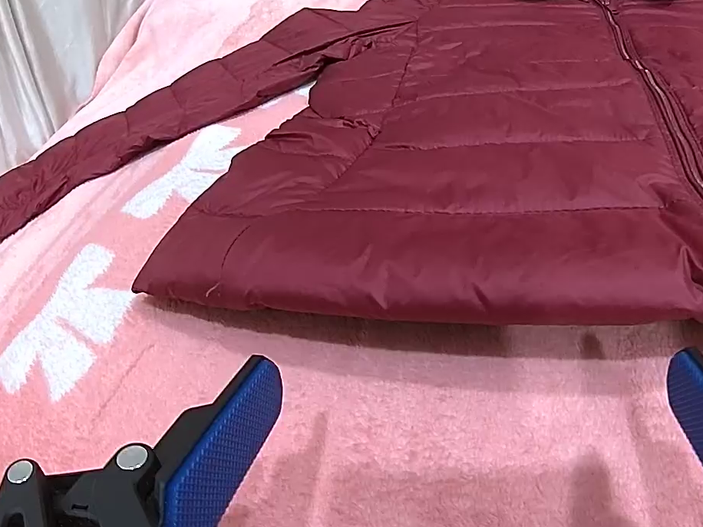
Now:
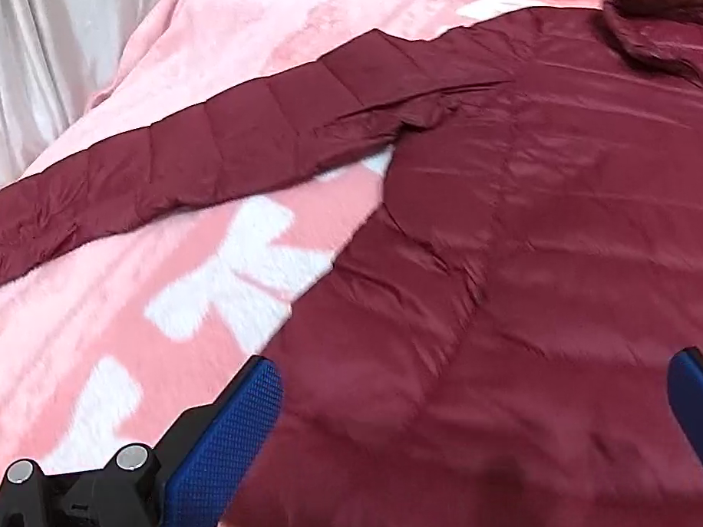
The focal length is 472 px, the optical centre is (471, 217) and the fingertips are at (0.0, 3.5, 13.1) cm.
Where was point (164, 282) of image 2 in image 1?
[137, 190]
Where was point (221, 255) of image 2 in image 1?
[183, 163]
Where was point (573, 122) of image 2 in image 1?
[467, 35]
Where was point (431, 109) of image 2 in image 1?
[349, 47]
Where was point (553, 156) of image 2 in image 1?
[446, 55]
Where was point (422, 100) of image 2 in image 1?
[341, 42]
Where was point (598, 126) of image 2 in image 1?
[488, 34]
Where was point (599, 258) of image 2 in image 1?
[485, 112]
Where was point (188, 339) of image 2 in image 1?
[154, 214]
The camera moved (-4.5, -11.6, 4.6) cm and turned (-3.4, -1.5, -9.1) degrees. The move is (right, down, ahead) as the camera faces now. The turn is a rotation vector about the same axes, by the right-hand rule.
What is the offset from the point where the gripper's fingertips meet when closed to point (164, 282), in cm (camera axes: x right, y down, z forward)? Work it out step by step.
In image 1: (137, 190)
Lens distortion: too large to triangulate
Depth by eye ≈ 24.6 cm
Right of the camera ≈ -19.1 cm
Down from the camera ≈ 4.0 cm
Offset = (right, down, depth) − fingertips = (-19.1, 4.0, 24.6) − (0.0, 3.5, 13.1) = (-19.1, 0.5, 11.5) cm
Is that point where the fingertips would close? no
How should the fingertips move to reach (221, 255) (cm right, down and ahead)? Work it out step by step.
In image 1: (183, 163)
Lens distortion: too large to triangulate
Depth by eye ≈ 26.5 cm
Right of the camera ≈ -15.6 cm
Down from the camera ≈ 2.3 cm
Offset = (right, down, depth) − fingertips = (-15.6, 2.3, 26.5) − (0.0, 3.5, 13.1) = (-15.6, -1.2, 13.4) cm
Is that point where the fingertips would close? no
